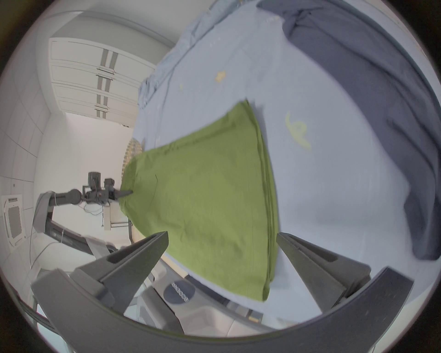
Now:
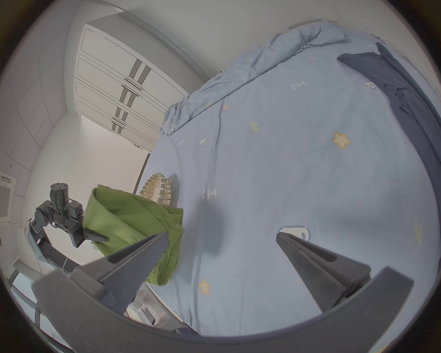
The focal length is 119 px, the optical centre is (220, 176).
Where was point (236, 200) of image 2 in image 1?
[166, 139]
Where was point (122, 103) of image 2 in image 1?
[100, 90]
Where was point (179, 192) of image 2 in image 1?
[145, 148]
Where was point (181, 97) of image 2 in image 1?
[150, 70]
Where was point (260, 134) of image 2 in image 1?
[182, 90]
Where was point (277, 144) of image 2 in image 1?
[187, 94]
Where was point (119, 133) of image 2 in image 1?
[104, 117]
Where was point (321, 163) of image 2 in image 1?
[203, 97]
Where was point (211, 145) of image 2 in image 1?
[161, 107]
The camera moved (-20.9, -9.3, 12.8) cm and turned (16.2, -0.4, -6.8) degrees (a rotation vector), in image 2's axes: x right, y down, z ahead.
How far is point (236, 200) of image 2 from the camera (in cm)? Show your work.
In image 1: (166, 139)
Lens distortion: too large to triangulate
Depth by eye ≈ 26.8 cm
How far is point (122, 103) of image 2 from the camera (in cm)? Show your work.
In image 1: (100, 90)
Lens distortion: too large to triangulate
Depth by eye ≈ 111.9 cm
